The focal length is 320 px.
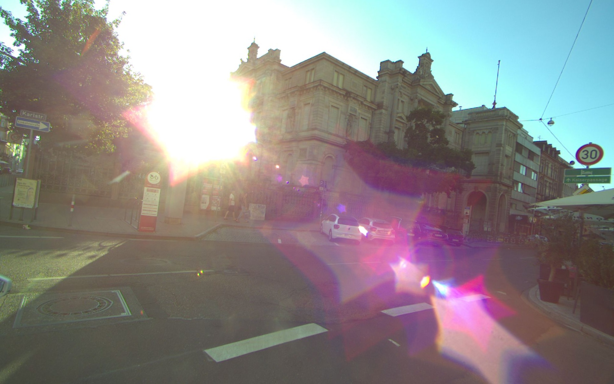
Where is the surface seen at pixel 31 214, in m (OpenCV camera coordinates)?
(-9.97, 0.50, 11.38)

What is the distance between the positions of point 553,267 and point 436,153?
2215 cm

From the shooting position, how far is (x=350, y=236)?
55.3 ft

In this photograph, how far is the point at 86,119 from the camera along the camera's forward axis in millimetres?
15684

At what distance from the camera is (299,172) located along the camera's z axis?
33496 mm

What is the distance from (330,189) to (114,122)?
21275 millimetres

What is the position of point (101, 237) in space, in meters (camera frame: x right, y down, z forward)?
(-6.27, 1.07, 9.55)

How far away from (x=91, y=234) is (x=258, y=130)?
31.4 m

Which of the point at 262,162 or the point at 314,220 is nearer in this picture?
the point at 314,220

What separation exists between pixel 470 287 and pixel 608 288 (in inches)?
122

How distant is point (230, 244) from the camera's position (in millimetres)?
11795

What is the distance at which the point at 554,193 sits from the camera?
64986mm

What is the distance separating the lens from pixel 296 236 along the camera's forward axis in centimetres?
1711

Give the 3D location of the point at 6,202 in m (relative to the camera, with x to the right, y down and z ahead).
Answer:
(-13.05, 0.07, 13.65)

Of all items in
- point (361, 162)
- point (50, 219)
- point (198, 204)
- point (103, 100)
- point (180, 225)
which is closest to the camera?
point (50, 219)

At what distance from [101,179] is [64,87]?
14.0ft

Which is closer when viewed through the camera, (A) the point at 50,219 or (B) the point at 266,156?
(A) the point at 50,219

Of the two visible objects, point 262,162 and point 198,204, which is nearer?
point 198,204

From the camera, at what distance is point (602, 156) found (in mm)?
8506

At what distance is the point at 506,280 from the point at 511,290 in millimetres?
2258

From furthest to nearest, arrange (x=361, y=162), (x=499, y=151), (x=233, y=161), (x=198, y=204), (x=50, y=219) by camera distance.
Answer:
(x=499, y=151)
(x=233, y=161)
(x=361, y=162)
(x=198, y=204)
(x=50, y=219)

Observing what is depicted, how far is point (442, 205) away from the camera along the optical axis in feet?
160

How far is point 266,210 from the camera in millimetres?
23088
